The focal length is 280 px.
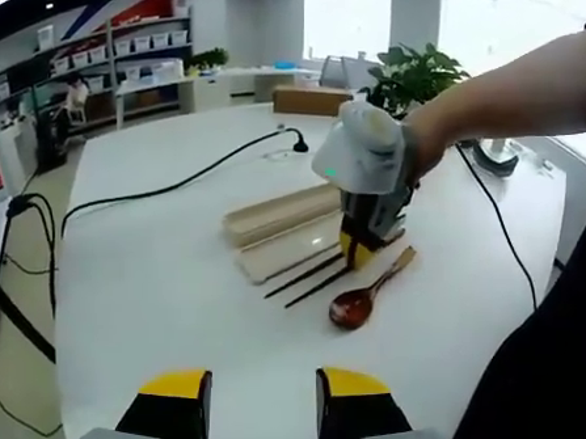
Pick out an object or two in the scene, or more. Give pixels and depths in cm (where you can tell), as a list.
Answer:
- black cable (169, 190)
- spoon (363, 299): 27.9 cm
- case (283, 215): 40.0 cm
- chopsticks (319, 287): 31.0 cm
- white table (165, 307): 27.0 cm

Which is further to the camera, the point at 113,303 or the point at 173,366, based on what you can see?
the point at 113,303

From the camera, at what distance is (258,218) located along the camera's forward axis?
0.39m

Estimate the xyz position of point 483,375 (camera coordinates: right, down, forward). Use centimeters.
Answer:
(21.0, 15.9, 21.0)

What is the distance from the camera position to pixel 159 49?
410.1 centimetres

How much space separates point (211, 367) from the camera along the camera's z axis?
0.719 ft

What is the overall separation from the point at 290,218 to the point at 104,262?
27.3 centimetres

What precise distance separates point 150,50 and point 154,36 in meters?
0.31

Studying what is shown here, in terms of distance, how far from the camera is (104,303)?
0.26m

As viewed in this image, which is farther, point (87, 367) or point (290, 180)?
point (290, 180)

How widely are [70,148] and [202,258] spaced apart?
452.6 cm

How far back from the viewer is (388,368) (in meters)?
0.23

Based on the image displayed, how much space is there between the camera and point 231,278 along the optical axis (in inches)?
12.34

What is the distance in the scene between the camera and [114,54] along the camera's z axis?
12.224 feet

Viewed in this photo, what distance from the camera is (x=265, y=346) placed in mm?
243

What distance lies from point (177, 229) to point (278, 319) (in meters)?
0.21

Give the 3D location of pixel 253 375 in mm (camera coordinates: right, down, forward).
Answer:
(-34, 138, 217)

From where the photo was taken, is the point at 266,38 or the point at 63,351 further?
the point at 266,38
